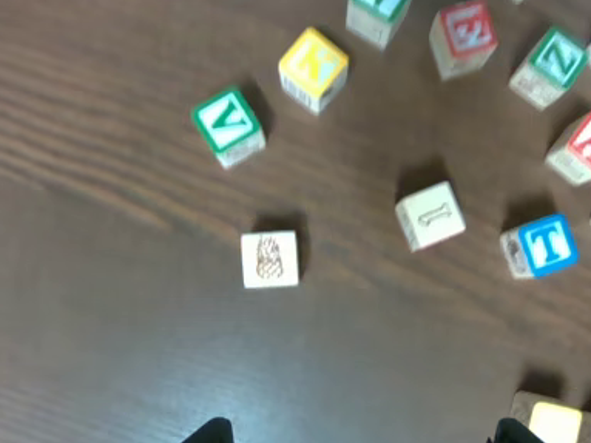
I'd like to know the width of the plain-topped cube at (x=428, y=213). A rough figure will do. -> Maybe 3 centimeters.
